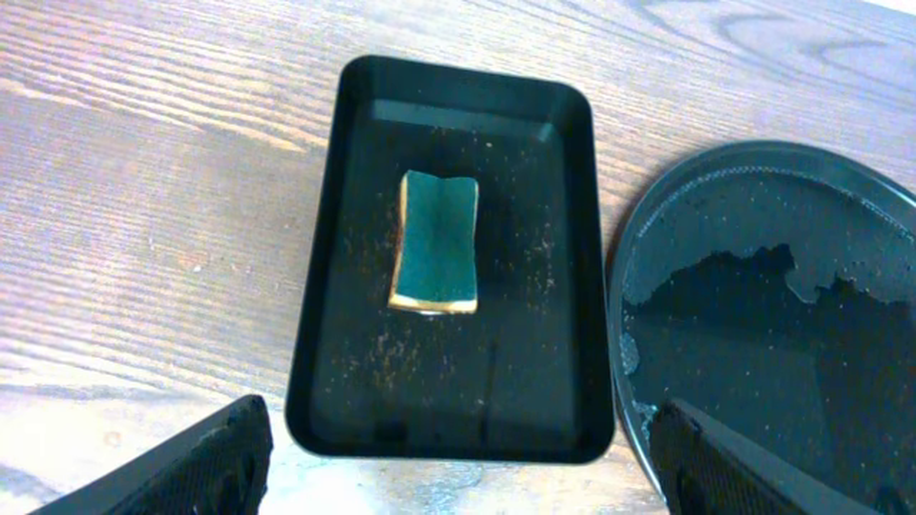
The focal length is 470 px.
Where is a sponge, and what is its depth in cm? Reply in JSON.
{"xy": [434, 283], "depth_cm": 29.1}
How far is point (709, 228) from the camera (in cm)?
37.3
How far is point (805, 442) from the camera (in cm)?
32.3
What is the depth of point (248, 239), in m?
0.31
